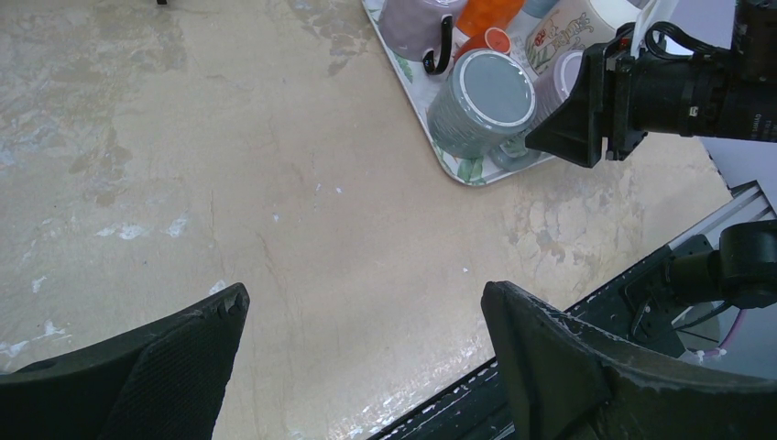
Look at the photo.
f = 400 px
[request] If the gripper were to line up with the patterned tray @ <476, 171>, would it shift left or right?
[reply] right
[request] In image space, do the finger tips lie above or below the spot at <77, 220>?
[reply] below
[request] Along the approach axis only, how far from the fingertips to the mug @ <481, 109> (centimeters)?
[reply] 27.1 centimeters
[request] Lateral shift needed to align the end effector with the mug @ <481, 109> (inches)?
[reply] 3.8 inches right
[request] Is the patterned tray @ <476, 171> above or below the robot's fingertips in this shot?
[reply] above
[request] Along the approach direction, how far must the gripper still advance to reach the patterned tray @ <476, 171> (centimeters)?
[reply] 28.7 centimeters
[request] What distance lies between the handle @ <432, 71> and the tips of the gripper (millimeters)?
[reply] 395 millimeters
